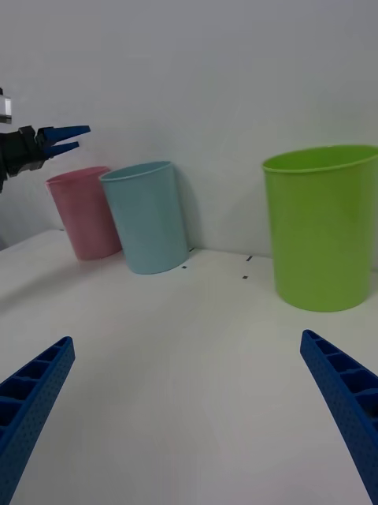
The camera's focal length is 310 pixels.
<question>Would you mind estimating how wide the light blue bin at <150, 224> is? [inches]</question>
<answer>5.8 in</answer>
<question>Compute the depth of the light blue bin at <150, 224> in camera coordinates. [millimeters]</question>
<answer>625 mm</answer>
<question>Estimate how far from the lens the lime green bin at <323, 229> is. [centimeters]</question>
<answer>39.7 cm</answer>
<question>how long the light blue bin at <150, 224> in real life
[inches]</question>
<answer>10.0 in</answer>
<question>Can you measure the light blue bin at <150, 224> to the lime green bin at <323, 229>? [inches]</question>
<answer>13.3 in</answer>
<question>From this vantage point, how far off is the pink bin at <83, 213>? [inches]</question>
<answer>29.1 in</answer>
